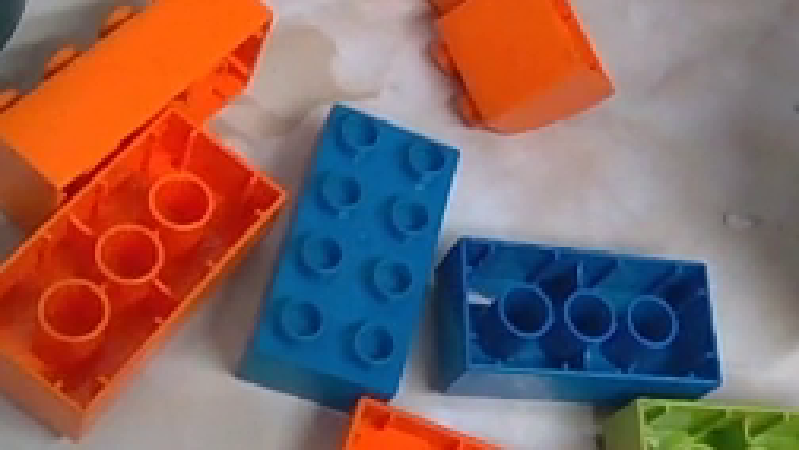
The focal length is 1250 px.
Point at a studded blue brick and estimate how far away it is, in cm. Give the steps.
Pixel: (337, 321)
Edge pixels: (310, 399), (405, 130)
Size in the image = sqrt((405 - 310)^2 + (399 - 130)^2) = 285 px
True size ≈ 6.6 cm
Distance from the camera = focal length * true size / size in the image = 1250 * 6.6 / 285 = 28.9 cm
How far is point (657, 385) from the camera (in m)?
0.29
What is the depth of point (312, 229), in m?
0.27
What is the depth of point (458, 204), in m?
0.31
